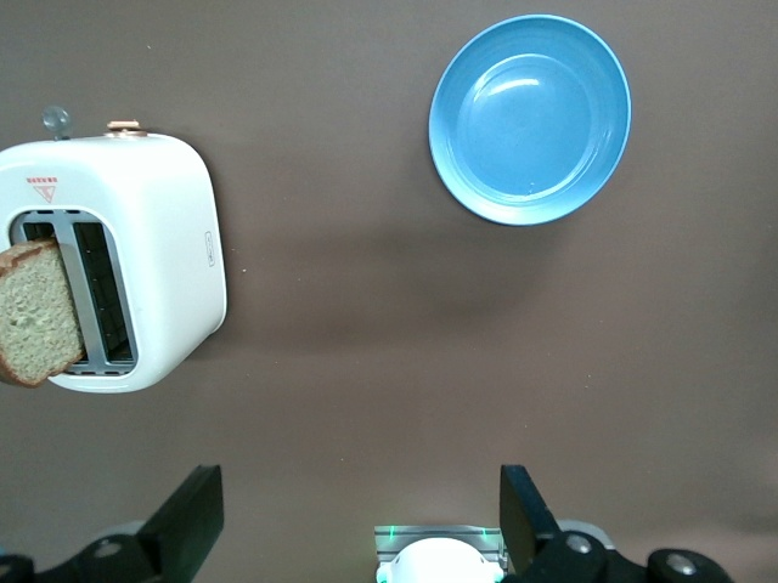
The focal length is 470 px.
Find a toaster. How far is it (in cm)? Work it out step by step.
Position in the image: (123, 197)
Endpoints: (87, 137), (145, 387)
Span in pixels = √((145 − 87)² + (387 − 137)²) = 257 px
Real span ≈ 21.9 cm
Depth = focal length × real span ÷ span in pixels = 470 × 21.9 ÷ 257 = 40.1 cm
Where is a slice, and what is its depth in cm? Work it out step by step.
Position in the image: (41, 343)
Endpoints: (41, 239), (41, 383)
Span in pixels = 383 − 239 = 144 px
Real span ≈ 11.6 cm
Depth = focal length × real span ÷ span in pixels = 470 × 11.6 ÷ 144 = 37.9 cm
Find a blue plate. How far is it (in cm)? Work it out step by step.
Position in the image: (530, 114)
Endpoints: (429, 119), (630, 119)
Span in pixels = 630 − 429 = 201 px
Real span ≈ 19.6 cm
Depth = focal length × real span ÷ span in pixels = 470 × 19.6 ÷ 201 = 45.8 cm
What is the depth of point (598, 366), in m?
0.580
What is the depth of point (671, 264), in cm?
53.3
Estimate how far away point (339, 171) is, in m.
0.512
